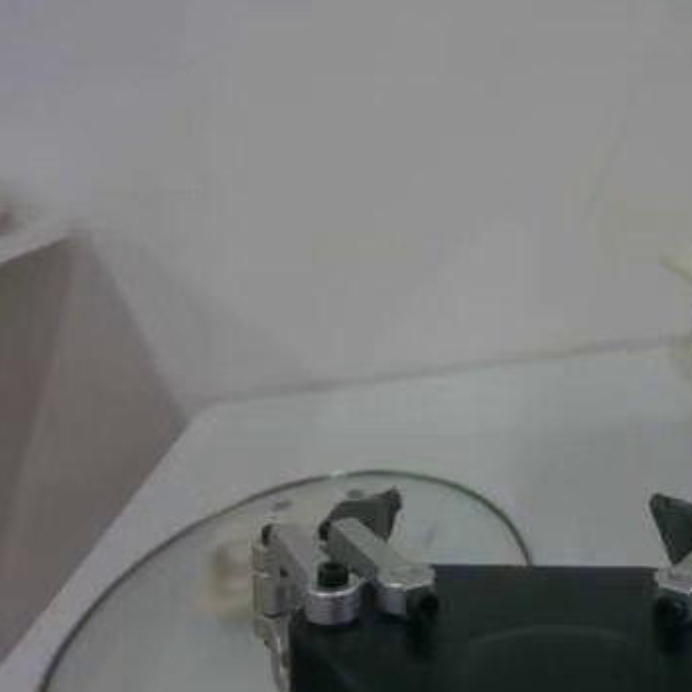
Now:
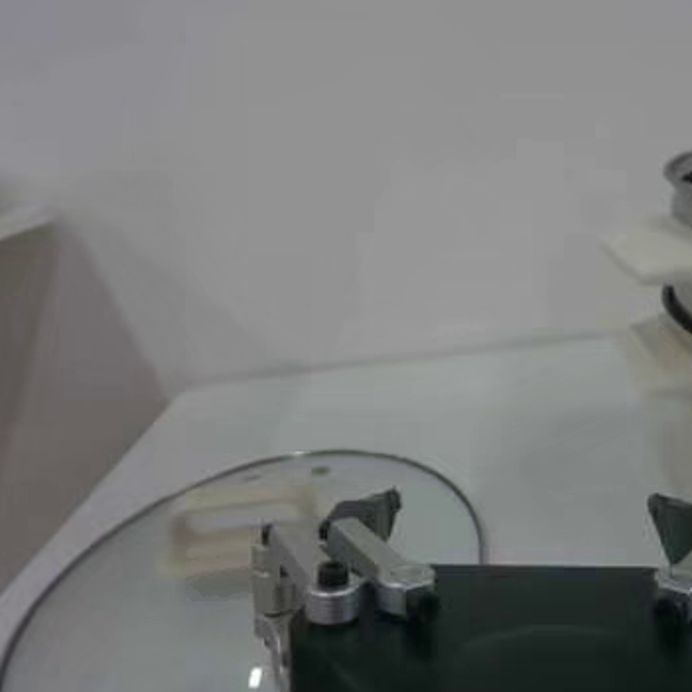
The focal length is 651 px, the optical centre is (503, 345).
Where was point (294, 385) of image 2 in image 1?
[319, 400]
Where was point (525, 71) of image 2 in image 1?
[554, 76]
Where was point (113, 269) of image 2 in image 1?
[131, 284]
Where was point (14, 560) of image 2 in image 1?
[31, 582]
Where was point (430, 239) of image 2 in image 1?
[457, 249]
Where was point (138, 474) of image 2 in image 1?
[165, 497]
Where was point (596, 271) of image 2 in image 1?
[626, 278]
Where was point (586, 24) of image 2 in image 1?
[617, 26]
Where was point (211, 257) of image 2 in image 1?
[232, 270]
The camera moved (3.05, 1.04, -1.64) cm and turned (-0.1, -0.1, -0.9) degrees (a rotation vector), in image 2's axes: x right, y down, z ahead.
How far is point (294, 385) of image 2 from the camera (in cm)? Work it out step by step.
Same point in image 1: (319, 400)
Lens distortion: small
Corrected for the turn = (319, 400) rotated by (0.1, 0.1, 0.9) degrees = (319, 396)
Shift in x = 319 - 294 = 25 px
Pixels from centre = 319 - 503 = -184 px
Depth = (focal length × move right - pixels from centre × move ahead) / shift = (651 × 3.05 - (-184) × (-1.64)) / 25 = (1985.55 - 301.76) / 25 = 1683.79 / 25 = 67.4 cm
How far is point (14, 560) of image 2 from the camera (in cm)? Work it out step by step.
Same point in image 1: (31, 582)
Lens distortion: too large to triangulate
Depth by eye ≈ 81.2 cm
